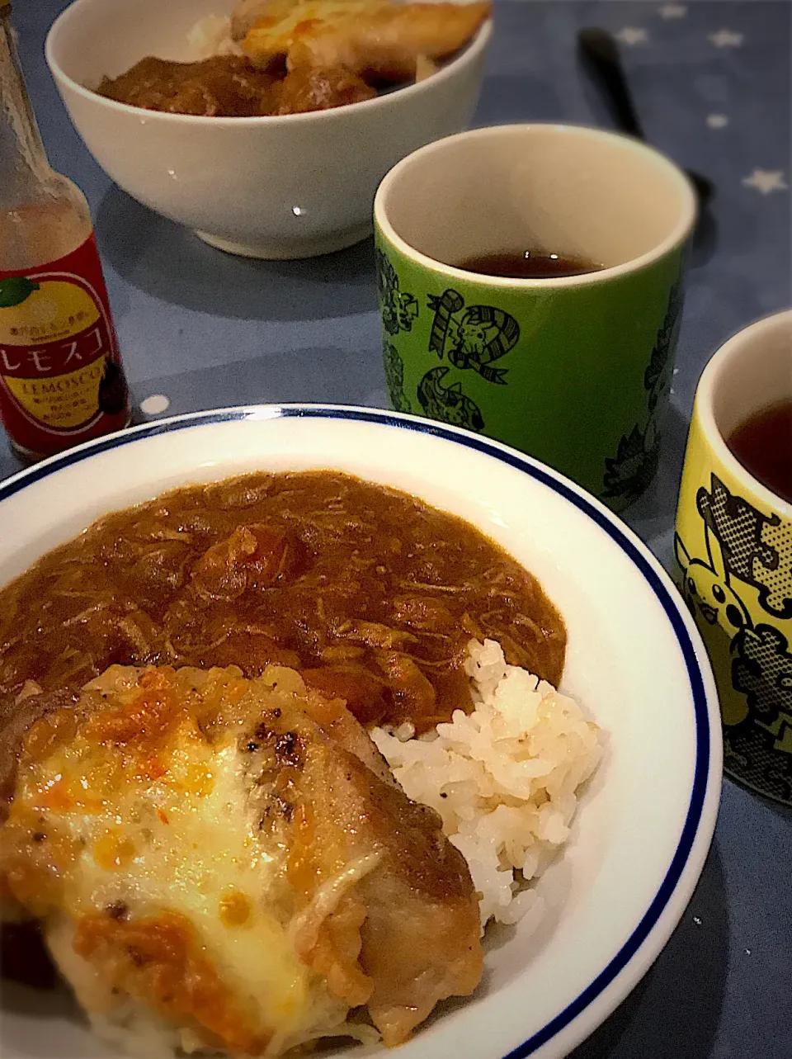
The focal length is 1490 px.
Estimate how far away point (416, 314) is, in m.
0.375
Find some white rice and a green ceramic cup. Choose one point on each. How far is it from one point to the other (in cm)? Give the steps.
White rice: at (501, 777), depth ≈ 33.8 cm
Green ceramic cup: at (539, 328), depth ≈ 35.9 cm
Offset in the image plane ≈ 10.6 cm
Depth offset = 35.9 − 33.8 = 2.1 cm
Distance = √(offset in the image plane² + depth offset²) = √(10.6² + 2.1²) = 10.8 cm
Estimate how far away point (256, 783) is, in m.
0.295
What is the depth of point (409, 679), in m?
0.354
